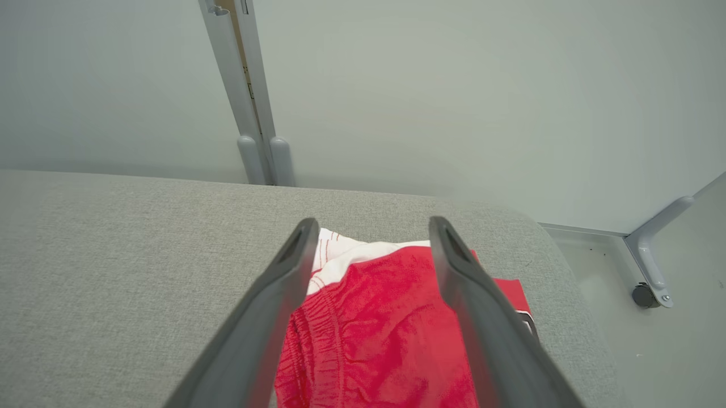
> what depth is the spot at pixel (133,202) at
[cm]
Around 29.8 cm.
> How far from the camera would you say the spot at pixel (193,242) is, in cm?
I'd estimate 27.3 cm.
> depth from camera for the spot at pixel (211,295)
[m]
Roughly 0.241 m.
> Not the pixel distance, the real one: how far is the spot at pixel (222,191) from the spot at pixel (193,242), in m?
The distance is about 0.073 m.
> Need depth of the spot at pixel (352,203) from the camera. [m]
0.337 m or so.
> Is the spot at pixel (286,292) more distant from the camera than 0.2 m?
No
